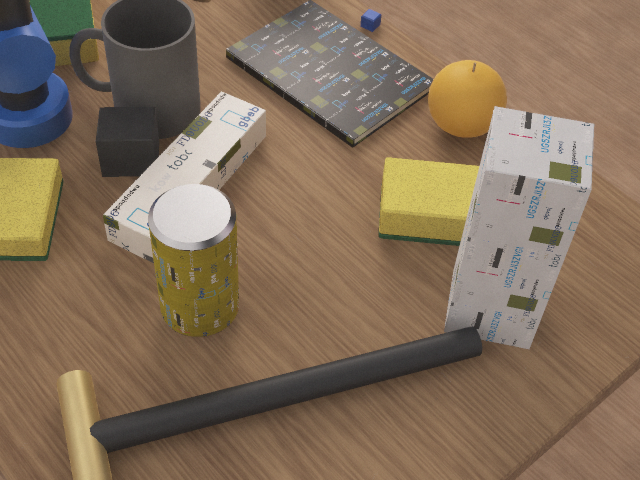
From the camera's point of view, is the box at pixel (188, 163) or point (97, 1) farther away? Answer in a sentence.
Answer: Point (97, 1) is deeper.
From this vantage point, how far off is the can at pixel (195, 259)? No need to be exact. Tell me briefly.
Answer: Roughly 71 centimeters from the viewpoint.
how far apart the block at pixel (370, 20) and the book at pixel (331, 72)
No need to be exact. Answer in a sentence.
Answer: I get 9 centimeters.
